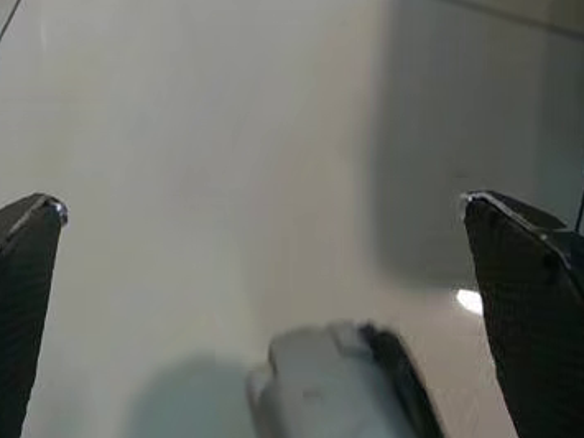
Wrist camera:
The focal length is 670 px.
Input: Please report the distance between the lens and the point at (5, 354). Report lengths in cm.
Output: About 8.3 cm
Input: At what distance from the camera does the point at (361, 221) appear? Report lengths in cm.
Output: About 64.2 cm
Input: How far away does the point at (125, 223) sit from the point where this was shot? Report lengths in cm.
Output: About 63.6 cm
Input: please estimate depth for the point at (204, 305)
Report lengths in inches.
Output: About 24.5 in
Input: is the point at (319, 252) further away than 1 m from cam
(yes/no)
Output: No
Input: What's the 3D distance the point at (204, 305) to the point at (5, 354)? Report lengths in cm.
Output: About 54.4 cm
